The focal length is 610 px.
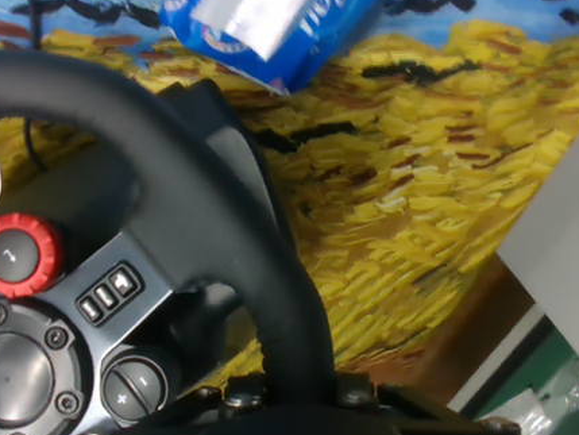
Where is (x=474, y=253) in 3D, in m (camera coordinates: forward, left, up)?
(0.589, -0.180, -0.035)

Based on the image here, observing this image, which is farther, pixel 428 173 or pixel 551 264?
pixel 551 264

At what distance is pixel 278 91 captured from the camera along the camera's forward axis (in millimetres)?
355

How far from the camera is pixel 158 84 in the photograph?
37.3 cm

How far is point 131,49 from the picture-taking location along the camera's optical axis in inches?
13.94

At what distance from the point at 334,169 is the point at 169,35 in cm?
16.3

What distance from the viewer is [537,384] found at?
3.459 feet

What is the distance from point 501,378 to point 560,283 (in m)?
0.38

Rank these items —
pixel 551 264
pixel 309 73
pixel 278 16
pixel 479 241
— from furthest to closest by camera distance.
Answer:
pixel 551 264 > pixel 479 241 > pixel 309 73 > pixel 278 16

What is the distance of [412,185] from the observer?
502 millimetres

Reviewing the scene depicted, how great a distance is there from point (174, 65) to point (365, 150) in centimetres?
16.1

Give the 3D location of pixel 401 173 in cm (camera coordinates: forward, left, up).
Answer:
(48.8, -9.0, 3.5)

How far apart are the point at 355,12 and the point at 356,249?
24.4cm

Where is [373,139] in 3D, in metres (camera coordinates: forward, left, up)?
(0.456, -0.063, 0.058)

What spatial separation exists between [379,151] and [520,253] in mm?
361

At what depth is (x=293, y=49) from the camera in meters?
0.32

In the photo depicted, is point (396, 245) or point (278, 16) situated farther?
point (396, 245)

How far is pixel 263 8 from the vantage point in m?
0.30

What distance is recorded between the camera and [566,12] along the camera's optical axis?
0.43 m

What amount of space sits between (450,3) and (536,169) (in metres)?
0.20

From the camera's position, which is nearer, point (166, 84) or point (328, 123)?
point (166, 84)

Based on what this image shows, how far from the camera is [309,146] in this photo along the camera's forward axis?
44.0 cm

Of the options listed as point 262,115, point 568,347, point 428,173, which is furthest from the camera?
point 568,347
